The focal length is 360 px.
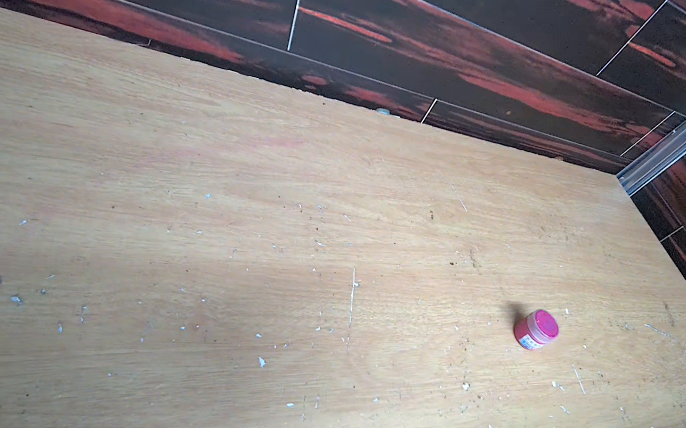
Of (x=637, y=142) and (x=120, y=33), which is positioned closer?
(x=120, y=33)

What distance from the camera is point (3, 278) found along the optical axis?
261mm

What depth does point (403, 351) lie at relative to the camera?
318 millimetres

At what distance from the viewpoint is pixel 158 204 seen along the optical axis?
13.04 inches

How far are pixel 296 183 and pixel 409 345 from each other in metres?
0.198

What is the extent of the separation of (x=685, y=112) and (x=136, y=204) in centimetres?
86.2

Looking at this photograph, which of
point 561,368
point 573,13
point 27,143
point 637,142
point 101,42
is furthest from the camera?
point 637,142

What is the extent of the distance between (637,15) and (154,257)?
0.634 m

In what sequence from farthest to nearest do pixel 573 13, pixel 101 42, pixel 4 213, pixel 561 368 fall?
pixel 573 13 > pixel 101 42 > pixel 561 368 > pixel 4 213

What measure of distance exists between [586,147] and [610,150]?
0.192 ft

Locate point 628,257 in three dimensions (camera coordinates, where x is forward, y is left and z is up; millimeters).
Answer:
(547, -474, -68)

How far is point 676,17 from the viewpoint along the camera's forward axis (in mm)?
474

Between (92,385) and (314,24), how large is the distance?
1.314ft

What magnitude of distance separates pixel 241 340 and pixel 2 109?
27.4cm

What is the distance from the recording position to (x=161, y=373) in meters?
0.251

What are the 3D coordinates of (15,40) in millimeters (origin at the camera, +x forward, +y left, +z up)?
(390, 306, 150)

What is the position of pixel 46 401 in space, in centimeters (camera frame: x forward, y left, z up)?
(22.5, 17.9, -10.7)

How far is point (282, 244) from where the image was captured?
347mm

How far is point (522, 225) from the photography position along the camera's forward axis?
0.497 m

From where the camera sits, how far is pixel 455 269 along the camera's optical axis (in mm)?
400

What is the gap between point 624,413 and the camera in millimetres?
355

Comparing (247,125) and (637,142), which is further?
(637,142)

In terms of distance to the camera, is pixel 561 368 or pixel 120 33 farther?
pixel 120 33
